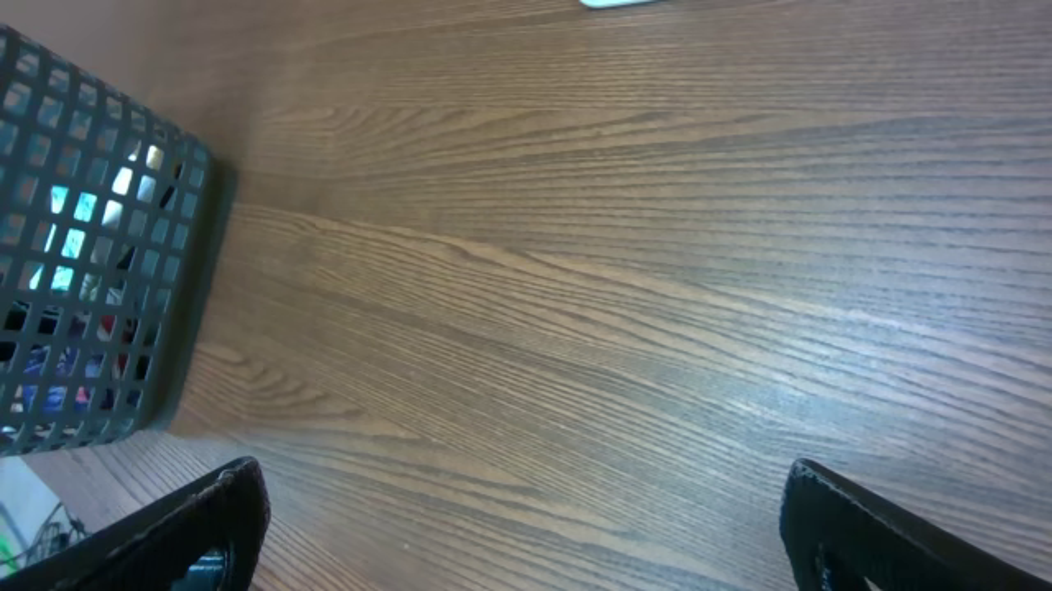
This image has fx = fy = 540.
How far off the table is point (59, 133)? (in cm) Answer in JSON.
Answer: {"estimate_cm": 18.0}
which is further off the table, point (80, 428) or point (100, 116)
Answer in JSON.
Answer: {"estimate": "point (100, 116)"}
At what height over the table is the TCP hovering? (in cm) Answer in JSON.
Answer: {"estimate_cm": 26.2}
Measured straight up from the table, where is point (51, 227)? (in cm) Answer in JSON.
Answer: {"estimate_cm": 16.5}
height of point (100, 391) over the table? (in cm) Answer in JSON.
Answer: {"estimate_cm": 8.6}
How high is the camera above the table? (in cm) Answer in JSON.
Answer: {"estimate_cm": 35.0}
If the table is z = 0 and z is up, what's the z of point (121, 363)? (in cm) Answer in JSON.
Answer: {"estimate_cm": 7.5}
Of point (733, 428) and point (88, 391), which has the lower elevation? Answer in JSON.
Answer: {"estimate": "point (733, 428)"}
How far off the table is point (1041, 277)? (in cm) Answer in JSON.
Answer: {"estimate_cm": 0.0}
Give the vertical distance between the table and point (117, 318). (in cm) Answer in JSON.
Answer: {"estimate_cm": 9.1}
